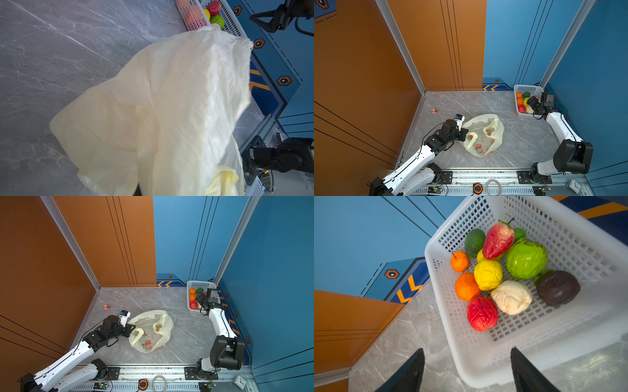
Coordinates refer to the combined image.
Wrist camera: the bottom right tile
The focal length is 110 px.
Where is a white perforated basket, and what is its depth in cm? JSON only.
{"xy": [569, 238], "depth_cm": 16.6}
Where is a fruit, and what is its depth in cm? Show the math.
Location: (500, 272)
Edges: (475, 278), (502, 269)
Size in pixels = sqrt((502 - 475)^2 + (278 - 269)^2) = 28 px
True size ≈ 6.5 cm
Depth = focal length * true size / size in pixels = 110 * 6.5 / 28 = 25.5 cm
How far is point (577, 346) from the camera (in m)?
0.122
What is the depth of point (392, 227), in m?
0.309
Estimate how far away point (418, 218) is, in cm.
32.5
